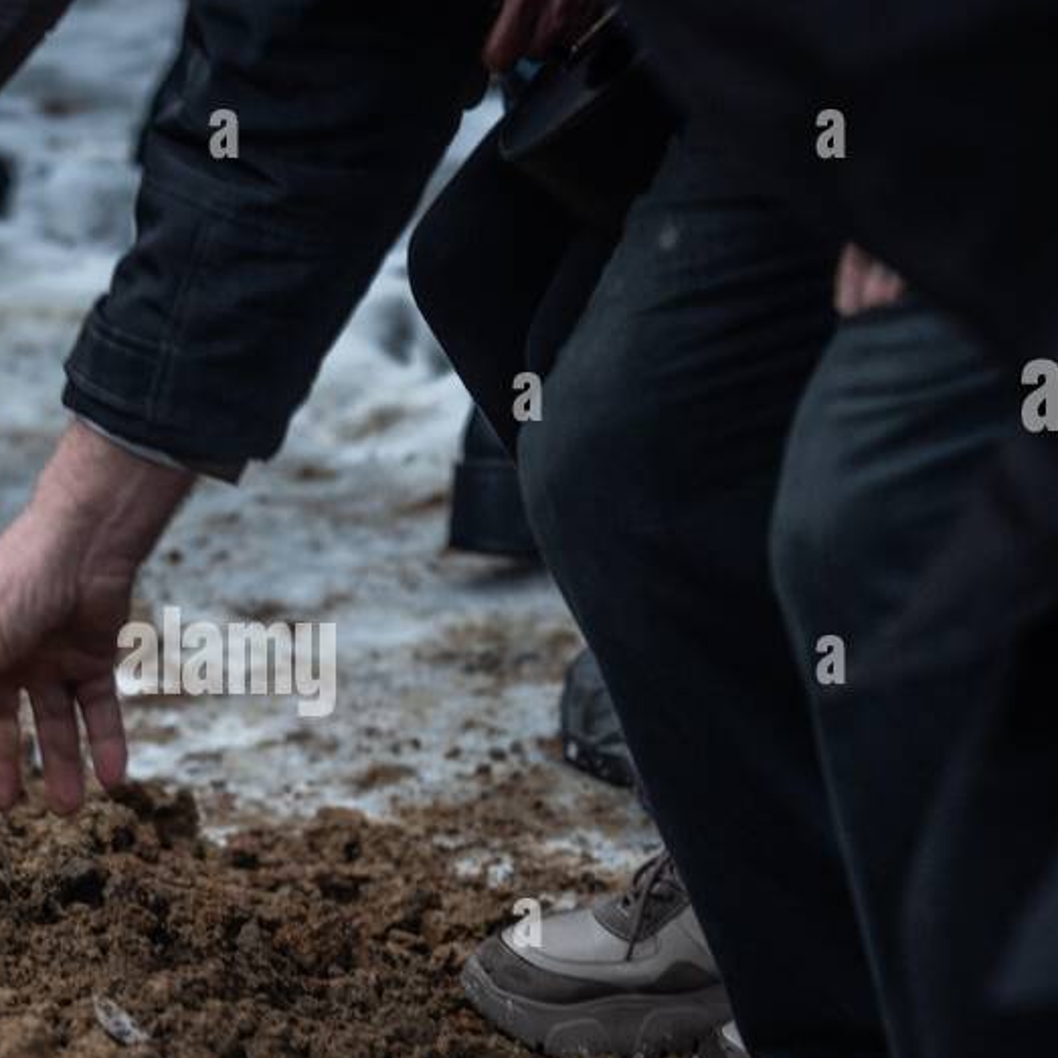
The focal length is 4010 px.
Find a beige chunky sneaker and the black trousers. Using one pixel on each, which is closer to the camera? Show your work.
Beige chunky sneaker: pixel (605, 974), depth ≈ 322.1 cm
Black trousers: pixel (709, 611), depth ≈ 283.1 cm
Depths: 283.1 < 322.1
Answer: black trousers
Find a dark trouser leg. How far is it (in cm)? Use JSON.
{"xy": [846, 595], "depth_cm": 250.0}
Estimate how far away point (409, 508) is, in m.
4.70
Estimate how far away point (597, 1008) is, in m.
3.22
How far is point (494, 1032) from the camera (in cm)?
323.5
